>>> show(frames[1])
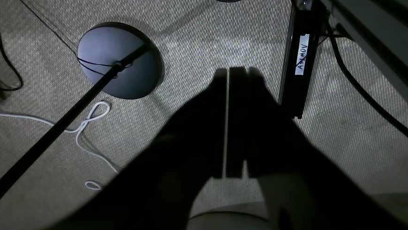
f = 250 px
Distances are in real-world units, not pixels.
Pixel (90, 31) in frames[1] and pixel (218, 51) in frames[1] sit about 174mm from each other.
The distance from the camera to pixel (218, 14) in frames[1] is 308mm.
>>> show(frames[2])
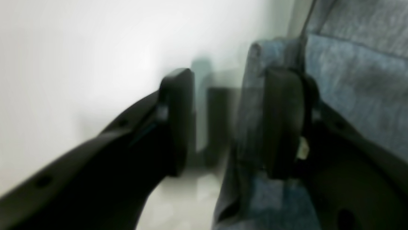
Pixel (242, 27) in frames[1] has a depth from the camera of 309mm.
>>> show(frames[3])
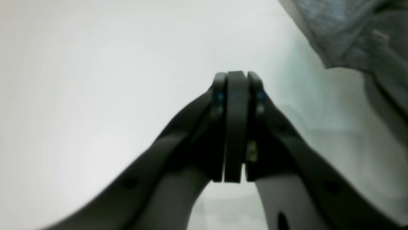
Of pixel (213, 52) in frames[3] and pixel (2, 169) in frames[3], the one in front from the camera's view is pixel (213, 52) in frames[3].
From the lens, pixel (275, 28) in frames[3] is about 195mm away.
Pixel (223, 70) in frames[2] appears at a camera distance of 135mm.
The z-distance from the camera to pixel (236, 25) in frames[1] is 310mm.
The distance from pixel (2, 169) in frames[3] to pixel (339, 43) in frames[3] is 294mm.
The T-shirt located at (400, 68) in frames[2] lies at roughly 106mm from the camera.
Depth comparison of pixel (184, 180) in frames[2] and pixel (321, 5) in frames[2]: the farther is pixel (184, 180) in frames[2].
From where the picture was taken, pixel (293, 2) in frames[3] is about 185mm away.
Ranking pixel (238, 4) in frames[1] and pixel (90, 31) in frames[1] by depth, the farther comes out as pixel (90, 31) in frames[1].
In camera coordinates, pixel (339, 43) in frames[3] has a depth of 181mm.
